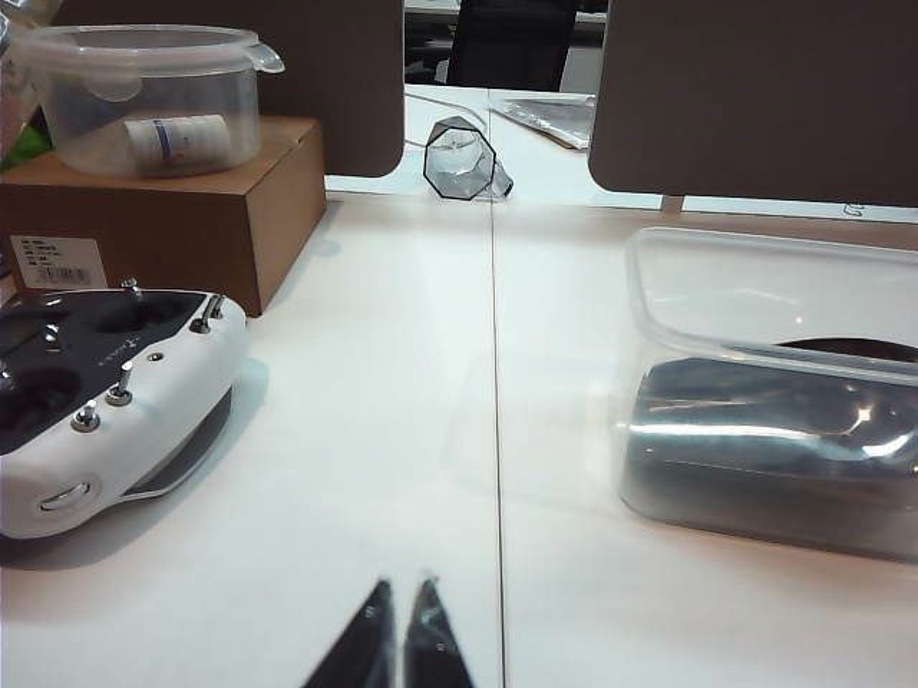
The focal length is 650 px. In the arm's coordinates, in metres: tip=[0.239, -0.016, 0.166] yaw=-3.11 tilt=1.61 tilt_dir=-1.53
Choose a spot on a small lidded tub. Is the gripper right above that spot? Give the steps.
Small lidded tub: at (139, 93)
Going straight down, the gripper lands: below the picture
Gap right in the picture ≈ -0.202 m
Gap up in the picture ≈ 0.360 m
Picture right, in the arm's axes = (cos(yaw), sin(yaw)) = (cos(-3.11), sin(-3.11)) = (-1.000, -0.032)
Picture up, in the arm's axes = (-sin(yaw), cos(yaw)) = (0.032, -1.000)
Move = gap right · picture right + gap up · picture up = -0.202 · (-1.000, -0.032) + 0.360 · (0.032, -1.000) = (0.214, -0.354) m
New position = tip + move = (0.239, -0.016) + (0.214, -0.354) = (0.453, -0.370) m
Length of the move = √(0.214² + (-0.354)²) = 0.414 m
Lined up (within 0.02 m)? 0.414 ≥ 0.02, so no
